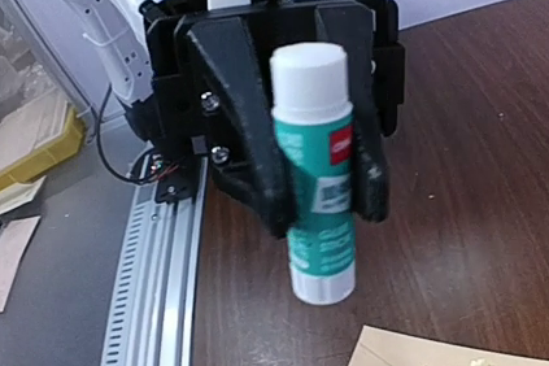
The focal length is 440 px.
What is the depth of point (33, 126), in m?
0.83
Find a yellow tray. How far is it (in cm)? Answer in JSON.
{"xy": [65, 146], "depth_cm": 78.7}
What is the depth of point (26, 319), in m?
0.54
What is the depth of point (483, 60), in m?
0.60
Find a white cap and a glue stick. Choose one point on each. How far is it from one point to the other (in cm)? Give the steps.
White cap: at (308, 70), depth ≈ 9.7 cm
Glue stick: at (313, 109), depth ≈ 10.1 cm
Difference in the image plane ≈ 0.8 cm
Depth difference = 10.1 − 9.7 = 0.4 cm
Straight-line distance = √(difference in the image plane² + depth difference²) = √(0.8² + 0.4²) = 0.9 cm
